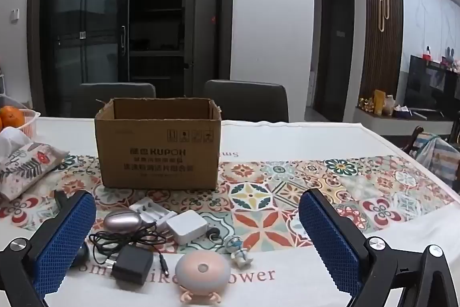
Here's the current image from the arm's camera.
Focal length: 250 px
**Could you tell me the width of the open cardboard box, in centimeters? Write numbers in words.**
Twenty-three centimetres

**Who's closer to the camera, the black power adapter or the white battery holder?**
The black power adapter

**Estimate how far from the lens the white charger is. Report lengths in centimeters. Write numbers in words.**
Thirty-five centimetres

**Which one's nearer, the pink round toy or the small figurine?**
The pink round toy

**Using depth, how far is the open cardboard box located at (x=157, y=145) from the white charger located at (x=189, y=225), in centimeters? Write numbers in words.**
Fifteen centimetres

